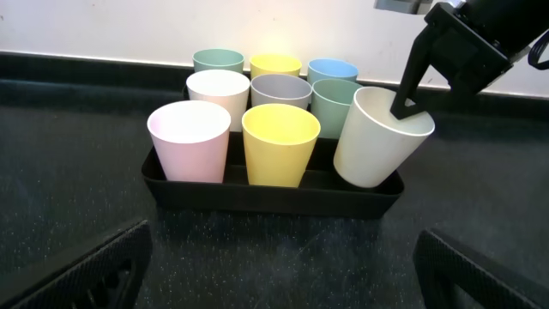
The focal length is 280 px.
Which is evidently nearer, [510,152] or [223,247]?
[223,247]

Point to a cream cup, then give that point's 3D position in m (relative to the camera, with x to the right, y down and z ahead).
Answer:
(377,141), at (0.095, -0.012, 0.242)

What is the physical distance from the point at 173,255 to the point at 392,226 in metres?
0.22

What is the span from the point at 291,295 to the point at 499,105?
54.2 centimetres

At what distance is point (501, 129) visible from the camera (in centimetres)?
51.1

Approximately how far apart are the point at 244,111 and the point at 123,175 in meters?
0.16

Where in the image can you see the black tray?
(256, 196)

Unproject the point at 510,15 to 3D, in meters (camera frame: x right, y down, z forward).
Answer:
(0.160, -0.092, 0.182)

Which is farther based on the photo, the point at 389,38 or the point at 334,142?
the point at 389,38

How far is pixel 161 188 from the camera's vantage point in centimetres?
26.3

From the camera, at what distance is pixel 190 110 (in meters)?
0.29

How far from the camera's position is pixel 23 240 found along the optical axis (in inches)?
9.65

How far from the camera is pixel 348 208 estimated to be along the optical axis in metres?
0.28

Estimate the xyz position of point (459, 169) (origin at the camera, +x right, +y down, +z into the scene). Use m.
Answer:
(0.271, 0.020, 0.392)

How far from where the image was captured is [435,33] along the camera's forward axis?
21.0 centimetres

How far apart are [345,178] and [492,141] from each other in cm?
35.5

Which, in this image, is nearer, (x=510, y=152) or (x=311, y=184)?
(x=311, y=184)

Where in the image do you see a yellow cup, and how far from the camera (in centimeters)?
(279, 150), 24.7 centimeters

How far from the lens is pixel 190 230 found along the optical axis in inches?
10.65

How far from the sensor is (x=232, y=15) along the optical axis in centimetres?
43.8
